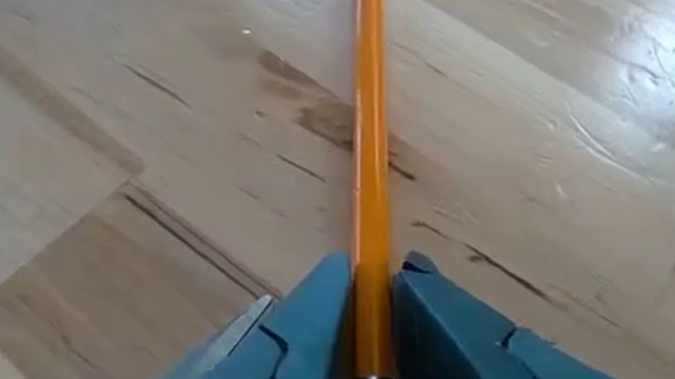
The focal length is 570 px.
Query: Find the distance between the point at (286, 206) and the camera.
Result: 11.9 cm
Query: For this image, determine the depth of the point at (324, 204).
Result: 12.0 cm
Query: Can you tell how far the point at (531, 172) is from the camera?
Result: 12.9 cm
